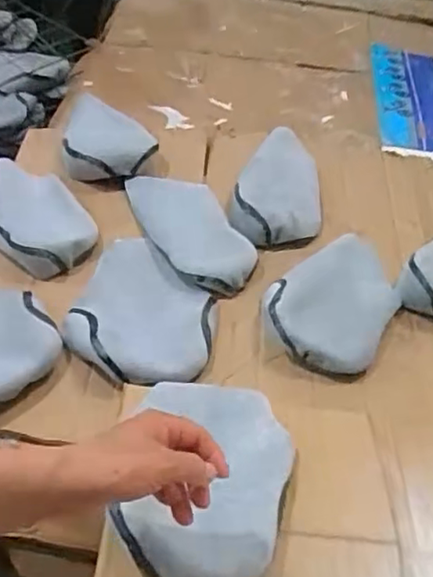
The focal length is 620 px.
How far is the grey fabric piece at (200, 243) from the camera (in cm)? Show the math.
Opposite edges: (137, 176), (240, 290)
Actual span ≈ 25.1 cm
Span in pixels = √((240 − 137)² + (290 − 176)²) = 154 px
Depth = focal length × actual span / span in pixels = 620 × 25.1 / 154 = 101.1 cm
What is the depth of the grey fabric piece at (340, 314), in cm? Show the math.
Opposite edges: (269, 335), (380, 261)
Actual span ≈ 20.0 cm
Span in pixels = √((380 − 269)² + (335 − 261)²) = 133 px
Depth = focal length × actual span / span in pixels = 620 × 20.0 / 133 = 93.2 cm
